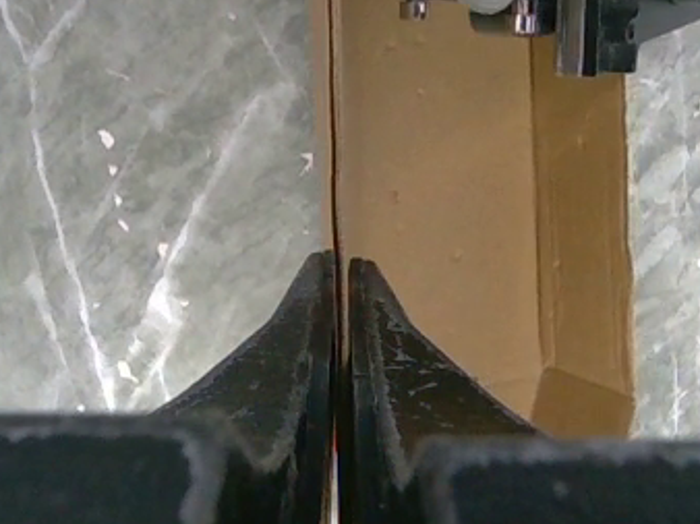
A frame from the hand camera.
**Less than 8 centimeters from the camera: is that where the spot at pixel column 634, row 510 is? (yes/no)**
yes

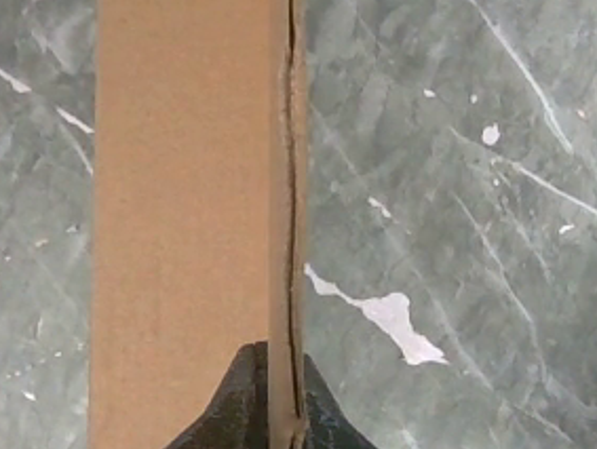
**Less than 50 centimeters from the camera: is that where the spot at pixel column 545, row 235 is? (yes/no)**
yes

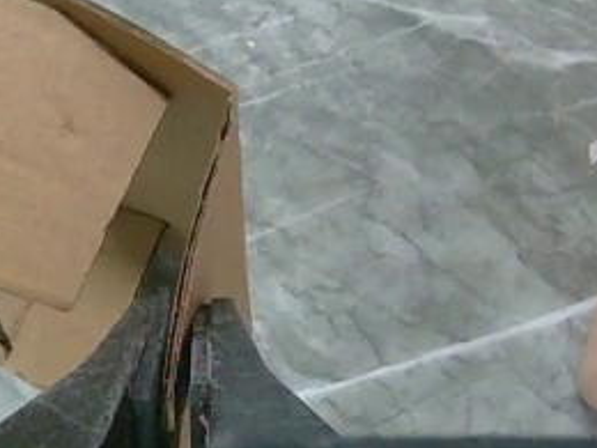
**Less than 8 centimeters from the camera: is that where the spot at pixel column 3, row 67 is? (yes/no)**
no

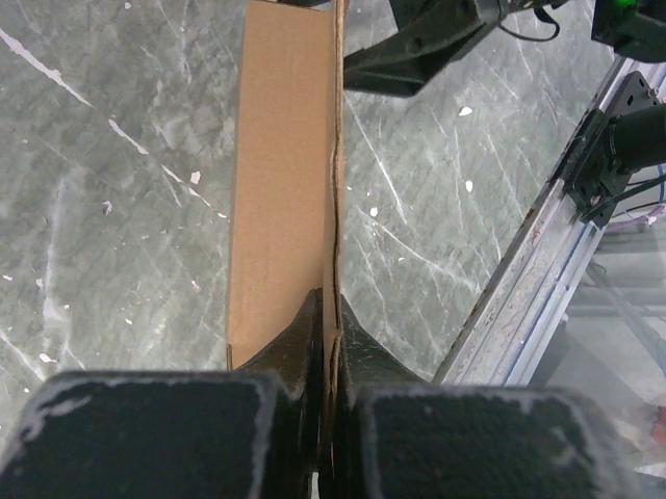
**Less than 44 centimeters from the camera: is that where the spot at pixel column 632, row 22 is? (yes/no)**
yes

